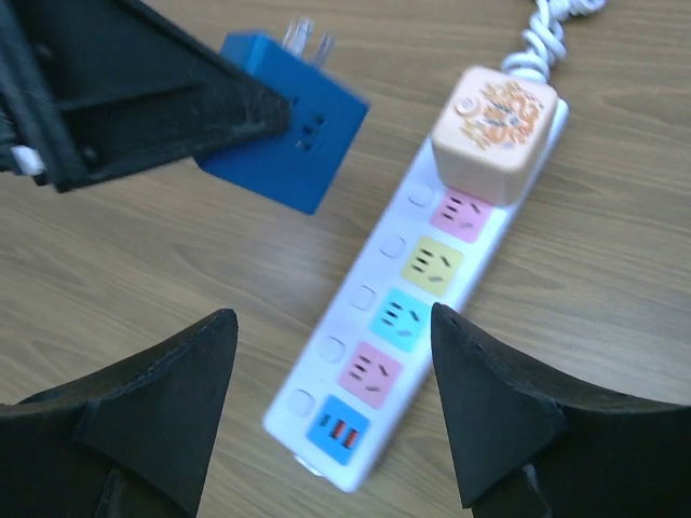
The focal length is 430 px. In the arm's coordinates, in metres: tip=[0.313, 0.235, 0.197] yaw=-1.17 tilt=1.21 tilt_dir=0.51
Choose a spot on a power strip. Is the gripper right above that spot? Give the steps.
Power strip: at (378, 325)
Going straight down, the gripper lands at: (404, 356)
Gap right in the image: about -0.017 m
Gap up in the image: about 0.021 m
Image right, in the arm's axes = (cos(yaw), sin(yaw)) = (cos(-1.17), sin(-1.17)) = (0.390, -0.921)
Image up, in the arm's axes = (-sin(yaw), cos(yaw)) = (0.921, 0.390)
Move = gap right * image right + gap up * image up = -0.017 * (0.390, -0.921) + 0.021 * (0.921, 0.390) = (0.013, 0.024) m
Target = tip + move = (0.313, 0.235) + (0.013, 0.024) = (0.326, 0.259) m
Distance to move = sqrt(0.013^2 + 0.024^2) = 0.027 m
Lined up (within 0.02 m)? 0.027 >= 0.02, so no
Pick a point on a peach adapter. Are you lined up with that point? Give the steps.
Peach adapter: at (499, 120)
Going straight down, the gripper lands at: (404, 356)
Gap right in the image: about 0.071 m
Gap up in the image: about 0.120 m
Image right, in the arm's axes = (cos(yaw), sin(yaw)) = (cos(-1.17), sin(-1.17)) = (0.390, -0.921)
Image up, in the arm's axes = (-sin(yaw), cos(yaw)) = (0.921, 0.390)
Move = gap right * image right + gap up * image up = 0.071 * (0.390, -0.921) + 0.120 * (0.921, 0.390) = (0.138, -0.019) m
Target = tip + move = (0.313, 0.235) + (0.138, -0.019) = (0.451, 0.216) m
Distance to move = sqrt(0.138^2 + (-0.019)^2) = 0.139 m
Lined up (within 0.02 m)? 0.139 >= 0.02, so no
